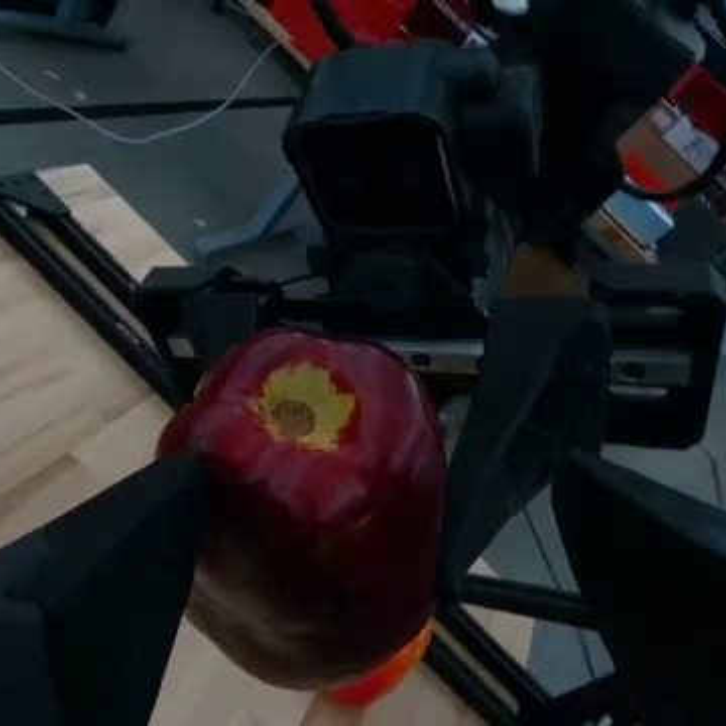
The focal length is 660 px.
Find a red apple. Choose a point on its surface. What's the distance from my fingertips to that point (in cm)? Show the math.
Where the fingertips would meet: at (387, 483), depth ≈ 11.0 cm
Red apple: at (311, 430), depth ≈ 11.3 cm
Ahead = object depth - fingertip depth = 11.3 - 11.0 = 0.3 cm
Right of the fingertips ≈ -1.3 cm
Down from the fingertips ≈ -0.8 cm
Straight-line distance = √(ahead² + right² + down²) = √(0.3² + (-1.3)² + (-0.8)²) = 1.6 cm
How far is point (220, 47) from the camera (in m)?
3.756
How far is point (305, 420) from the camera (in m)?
0.114
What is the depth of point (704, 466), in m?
3.866
